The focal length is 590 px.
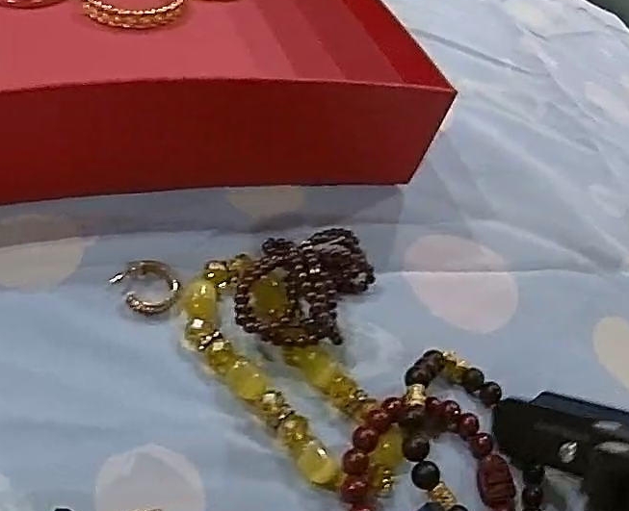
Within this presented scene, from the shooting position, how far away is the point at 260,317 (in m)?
0.181

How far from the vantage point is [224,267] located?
0.621 ft

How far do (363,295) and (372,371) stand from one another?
3.0cm

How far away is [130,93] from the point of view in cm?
16.8

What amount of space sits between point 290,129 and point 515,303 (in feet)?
0.357

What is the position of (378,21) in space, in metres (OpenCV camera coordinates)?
(0.031, -0.108, 0.256)

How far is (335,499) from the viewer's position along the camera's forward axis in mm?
154

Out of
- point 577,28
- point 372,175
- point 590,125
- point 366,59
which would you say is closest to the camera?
point 372,175

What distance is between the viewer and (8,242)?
0.176m

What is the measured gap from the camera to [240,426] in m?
0.161

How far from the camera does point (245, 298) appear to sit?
184mm

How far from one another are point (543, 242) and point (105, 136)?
7.42 inches

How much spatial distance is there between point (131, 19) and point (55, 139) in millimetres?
134

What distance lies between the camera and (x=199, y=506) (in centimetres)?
14.2

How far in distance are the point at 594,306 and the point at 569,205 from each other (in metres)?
0.064

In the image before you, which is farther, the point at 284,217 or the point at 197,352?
the point at 284,217

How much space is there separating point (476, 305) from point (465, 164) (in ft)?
0.279

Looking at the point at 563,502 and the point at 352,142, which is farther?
the point at 352,142

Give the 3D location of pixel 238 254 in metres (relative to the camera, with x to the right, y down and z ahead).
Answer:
(-0.026, 0.000, 0.200)

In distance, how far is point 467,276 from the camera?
226mm

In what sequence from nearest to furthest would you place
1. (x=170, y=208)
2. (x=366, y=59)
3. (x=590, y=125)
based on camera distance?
(x=170, y=208) → (x=366, y=59) → (x=590, y=125)

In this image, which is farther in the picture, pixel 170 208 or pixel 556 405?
pixel 170 208

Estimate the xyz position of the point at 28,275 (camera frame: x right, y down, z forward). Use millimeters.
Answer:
(-89, 4, 170)
